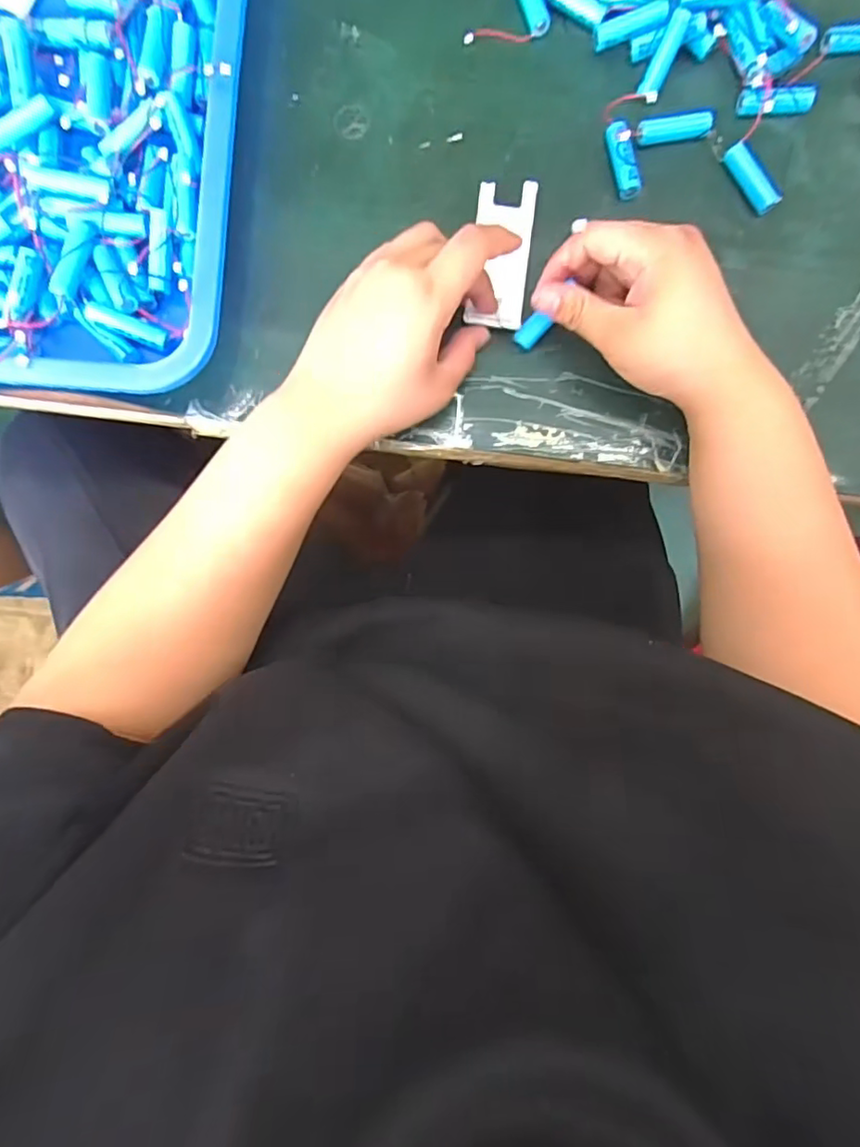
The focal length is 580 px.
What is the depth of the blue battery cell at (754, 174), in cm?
40.4
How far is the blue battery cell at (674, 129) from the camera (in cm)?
40.6
